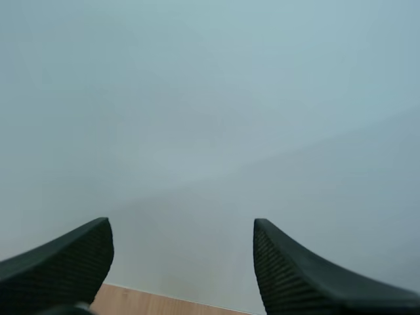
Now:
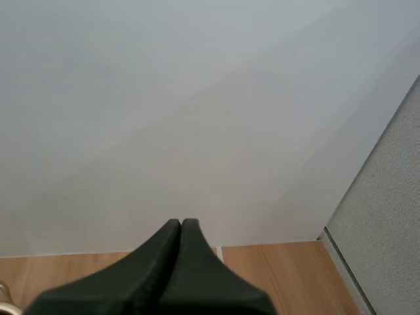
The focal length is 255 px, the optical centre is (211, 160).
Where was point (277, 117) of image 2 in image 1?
[408, 195]
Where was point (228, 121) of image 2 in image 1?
[338, 186]
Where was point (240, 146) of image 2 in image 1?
[342, 219]
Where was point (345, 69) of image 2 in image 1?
out of view
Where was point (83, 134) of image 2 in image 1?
[153, 164]
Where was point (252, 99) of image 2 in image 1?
[383, 166]
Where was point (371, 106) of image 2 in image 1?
out of view
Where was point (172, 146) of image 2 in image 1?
[255, 200]
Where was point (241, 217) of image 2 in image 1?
hidden
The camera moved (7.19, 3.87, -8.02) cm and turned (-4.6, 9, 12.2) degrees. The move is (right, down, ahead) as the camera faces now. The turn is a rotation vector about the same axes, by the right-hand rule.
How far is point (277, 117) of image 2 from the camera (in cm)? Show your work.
In image 1: (408, 195)
Lens distortion: small
With the camera's turn undone = (408, 195) rotated by (4.6, -9, -12.2) degrees = (351, 138)
Disparity in x = 351 - 277 = 74 px
Pixels from centre = 351 - 211 = 140 px
Depth = (focal length * move right - pixels from centre * move ahead) / disparity = (255 * 7.19 - 140 * (-8.02)) / 74 = (1833.45 - (-1122.8)) / 74 = 2956.25 / 74 = 39.9 cm
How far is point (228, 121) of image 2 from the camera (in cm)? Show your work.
In image 1: (338, 186)
Lens distortion: small
With the camera's turn undone = (338, 186) rotated by (4.6, -9, -12.2) degrees = (292, 143)
Disparity in x = 292 - 228 = 64 px
Pixels from centre = 292 - 211 = 81 px
Depth = (focal length * move right - pixels from centre * move ahead) / disparity = (255 * 7.19 - 81 * (-8.02)) / 64 = (1833.45 - (-649.62)) / 64 = 2483.07 / 64 = 38.8 cm
